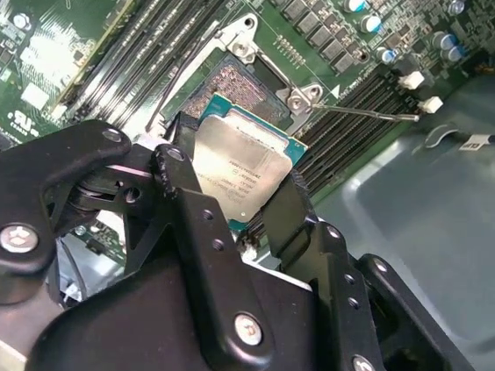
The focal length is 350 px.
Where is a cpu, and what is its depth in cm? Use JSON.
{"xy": [245, 167], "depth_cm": 14.7}
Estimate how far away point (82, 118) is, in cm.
21.0
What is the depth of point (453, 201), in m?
0.172
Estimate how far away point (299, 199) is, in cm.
13.7
